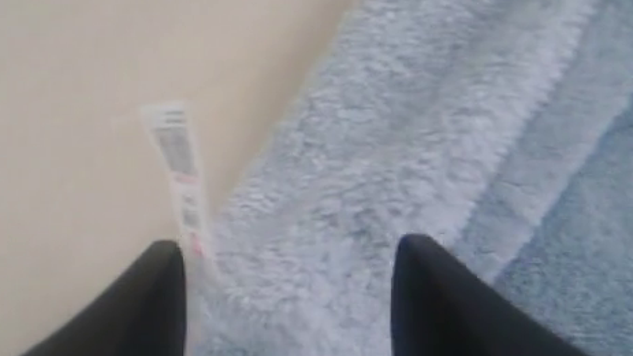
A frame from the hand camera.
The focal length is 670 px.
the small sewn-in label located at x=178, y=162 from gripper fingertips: 11.1 cm
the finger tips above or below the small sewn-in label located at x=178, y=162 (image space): below
